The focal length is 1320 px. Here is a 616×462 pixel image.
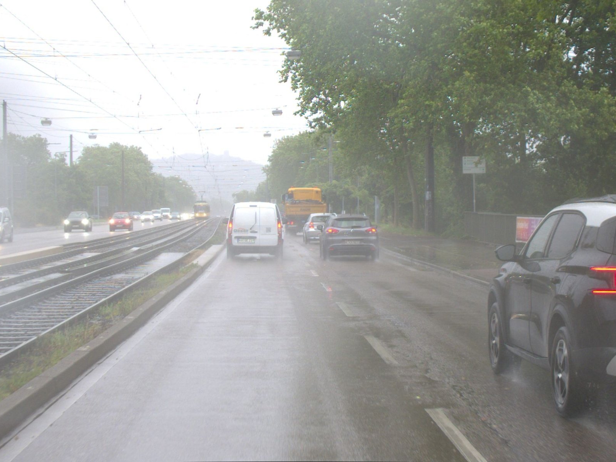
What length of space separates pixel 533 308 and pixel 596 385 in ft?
2.29

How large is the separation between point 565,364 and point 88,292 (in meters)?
18.8

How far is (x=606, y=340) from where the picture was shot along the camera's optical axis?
861 cm

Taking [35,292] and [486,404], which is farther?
[35,292]

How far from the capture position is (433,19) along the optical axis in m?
55.8

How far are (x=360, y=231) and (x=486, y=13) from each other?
14.9 m

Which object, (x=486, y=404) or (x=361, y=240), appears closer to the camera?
(x=486, y=404)

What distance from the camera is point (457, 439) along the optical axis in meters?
8.74

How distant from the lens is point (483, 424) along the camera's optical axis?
929 centimetres

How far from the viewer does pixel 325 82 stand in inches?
2437

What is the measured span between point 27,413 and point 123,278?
22.0m

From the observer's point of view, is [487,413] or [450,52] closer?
[487,413]

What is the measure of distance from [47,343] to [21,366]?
1.62m

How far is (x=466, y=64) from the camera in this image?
2091 inches

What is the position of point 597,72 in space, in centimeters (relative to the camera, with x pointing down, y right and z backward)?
(-728, 1344, -6135)

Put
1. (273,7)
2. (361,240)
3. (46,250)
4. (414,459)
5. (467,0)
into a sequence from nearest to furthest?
(414,459)
(361,240)
(46,250)
(467,0)
(273,7)

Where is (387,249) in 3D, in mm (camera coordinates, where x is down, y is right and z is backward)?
(554, 2361, -39491)

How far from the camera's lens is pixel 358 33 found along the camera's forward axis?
5588cm

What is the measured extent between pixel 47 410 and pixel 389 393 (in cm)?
277

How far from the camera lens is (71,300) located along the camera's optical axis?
24.3m

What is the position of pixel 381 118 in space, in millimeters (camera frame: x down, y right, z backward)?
(-6042, 3970, -71267)

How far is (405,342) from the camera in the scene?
598 inches

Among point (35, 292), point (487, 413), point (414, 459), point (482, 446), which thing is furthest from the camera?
point (35, 292)
